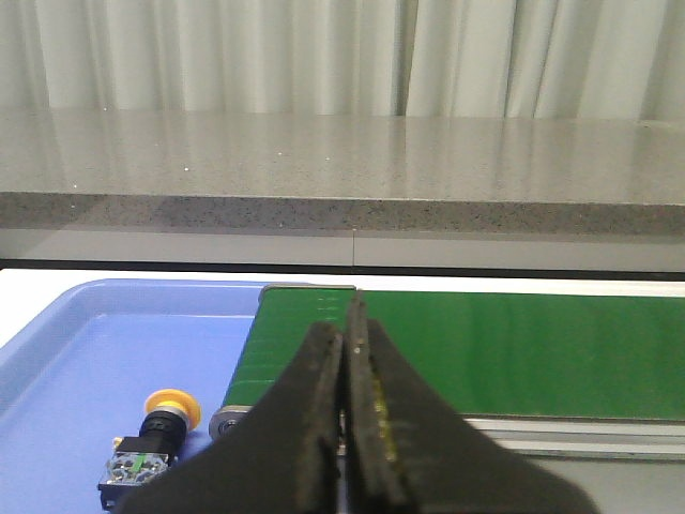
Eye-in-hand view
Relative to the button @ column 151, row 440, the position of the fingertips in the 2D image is higher.
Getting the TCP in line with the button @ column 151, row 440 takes 11.7 cm to the left and 16.5 cm down.
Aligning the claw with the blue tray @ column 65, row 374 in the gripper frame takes 21.8 cm to the left and 18.2 cm down.
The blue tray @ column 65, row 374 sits 39.0 cm from the gripper's fingertips.
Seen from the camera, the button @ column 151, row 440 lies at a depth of 33.3 cm.
